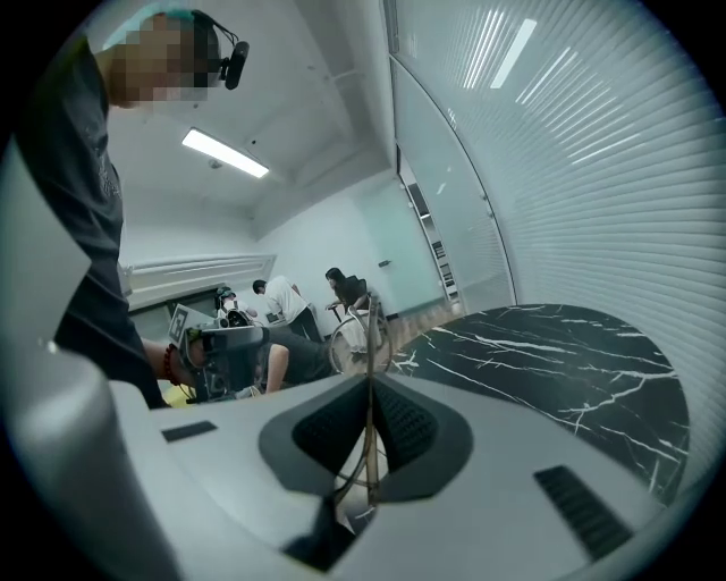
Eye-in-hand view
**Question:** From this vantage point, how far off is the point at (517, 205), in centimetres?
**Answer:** 51.6

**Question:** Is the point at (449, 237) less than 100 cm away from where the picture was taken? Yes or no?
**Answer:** No

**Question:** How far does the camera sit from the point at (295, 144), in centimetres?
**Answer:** 229.9

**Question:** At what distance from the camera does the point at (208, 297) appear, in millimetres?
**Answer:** 2339

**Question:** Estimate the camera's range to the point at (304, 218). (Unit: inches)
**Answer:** 120.1

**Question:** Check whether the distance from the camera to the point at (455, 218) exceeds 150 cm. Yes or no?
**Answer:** No

